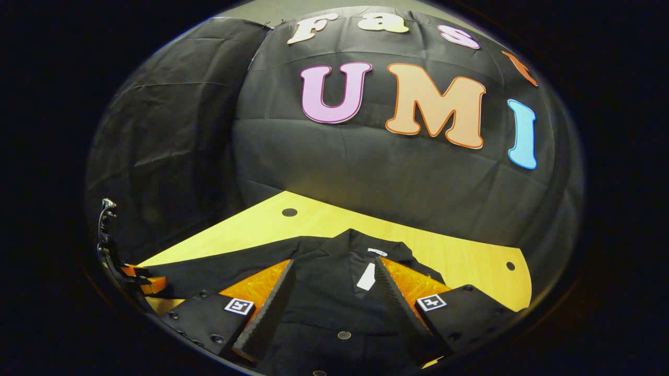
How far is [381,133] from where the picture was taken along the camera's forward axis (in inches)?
20.72

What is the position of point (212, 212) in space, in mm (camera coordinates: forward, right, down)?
(850, -706, 59)

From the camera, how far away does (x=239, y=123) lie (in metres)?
0.76

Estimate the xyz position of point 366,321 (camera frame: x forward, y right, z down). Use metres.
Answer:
(0.227, 0.061, 0.231)

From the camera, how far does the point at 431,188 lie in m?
0.52

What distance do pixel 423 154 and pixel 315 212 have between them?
1.425 ft

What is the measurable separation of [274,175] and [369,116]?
0.52m

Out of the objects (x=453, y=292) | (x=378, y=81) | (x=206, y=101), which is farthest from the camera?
(x=206, y=101)

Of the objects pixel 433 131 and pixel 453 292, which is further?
pixel 433 131

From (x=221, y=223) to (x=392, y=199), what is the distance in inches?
23.52

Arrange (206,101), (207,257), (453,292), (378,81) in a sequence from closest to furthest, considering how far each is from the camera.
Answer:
(453,292) → (207,257) → (378,81) → (206,101)

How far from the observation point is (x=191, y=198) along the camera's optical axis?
0.68 m

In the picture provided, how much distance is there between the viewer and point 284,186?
0.78m

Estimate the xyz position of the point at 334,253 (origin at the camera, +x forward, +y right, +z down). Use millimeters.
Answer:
(395, 9, 132)

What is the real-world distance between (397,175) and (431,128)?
228 mm

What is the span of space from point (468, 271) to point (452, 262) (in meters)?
0.06

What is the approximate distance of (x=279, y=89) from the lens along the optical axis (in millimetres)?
597

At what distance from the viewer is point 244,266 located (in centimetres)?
32.3

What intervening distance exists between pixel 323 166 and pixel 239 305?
0.64 m

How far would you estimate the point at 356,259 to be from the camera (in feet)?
1.28

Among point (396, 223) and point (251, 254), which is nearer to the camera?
point (251, 254)

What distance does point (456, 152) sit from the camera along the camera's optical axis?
43.8cm

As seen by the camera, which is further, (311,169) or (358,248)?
(311,169)
